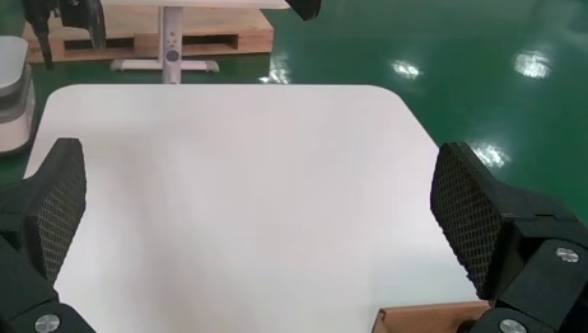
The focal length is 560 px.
In camera coordinates, the surface at x=130, y=209 has a depth of 655 millimeters.
In camera coordinates, the surface at x=88, y=285 has a depth of 565 millimeters.
Checking the surface at x=402, y=229 against the surface at x=308, y=109, the farther from the camera turns out to be the surface at x=308, y=109.
Along the camera's viewing axis, the surface at x=517, y=240 is 119 millimeters out.
